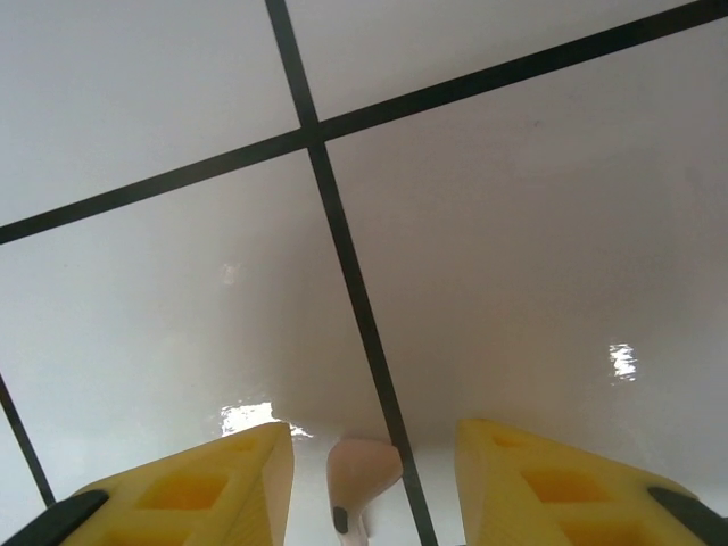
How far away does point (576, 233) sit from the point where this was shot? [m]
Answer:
From the lens, point (576, 233) is about 0.09 meters away.
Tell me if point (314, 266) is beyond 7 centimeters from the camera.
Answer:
yes
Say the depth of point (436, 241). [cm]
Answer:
Along the camera's viewing axis, point (436, 241) is 9 centimeters out.
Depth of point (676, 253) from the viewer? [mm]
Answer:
The camera is separated from point (676, 253) by 84 millimeters.
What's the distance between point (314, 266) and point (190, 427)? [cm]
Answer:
Straight-line distance, point (314, 266) to point (190, 427): 5 centimeters.
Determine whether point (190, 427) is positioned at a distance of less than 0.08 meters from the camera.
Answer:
no
